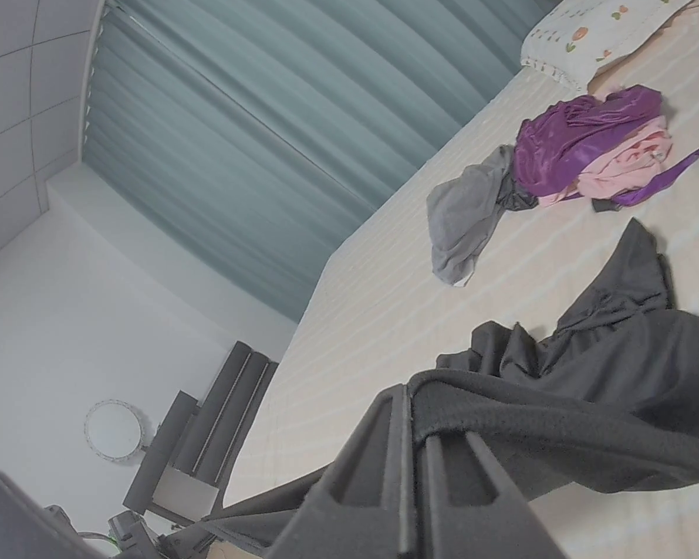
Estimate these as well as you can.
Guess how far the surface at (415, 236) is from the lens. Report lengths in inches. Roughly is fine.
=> about 36 in
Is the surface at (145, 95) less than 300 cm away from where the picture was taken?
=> yes
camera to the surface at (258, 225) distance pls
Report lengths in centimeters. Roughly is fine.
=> about 235 cm
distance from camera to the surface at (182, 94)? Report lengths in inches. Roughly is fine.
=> about 68 in
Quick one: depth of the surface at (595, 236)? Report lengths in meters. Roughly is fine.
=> about 0.33 m
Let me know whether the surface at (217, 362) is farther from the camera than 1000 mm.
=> yes
